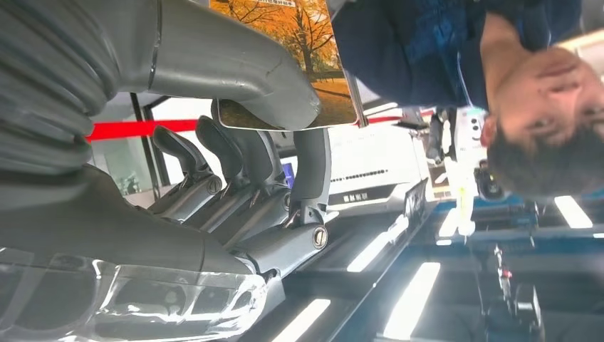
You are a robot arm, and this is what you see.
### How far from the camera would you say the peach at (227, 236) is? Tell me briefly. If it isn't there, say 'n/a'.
n/a

### What's the distance to the person at (498, 64) from the camera position? Tell me briefly. If it isn't there, say 'n/a'.
The camera is 52.9 centimetres from the person at (498, 64).

### Roughly how far is the spot at pixel (399, 59) from the spot at pixel (526, 110) in the actual scene? Tell me briefly.
It's about 21.8 centimetres.

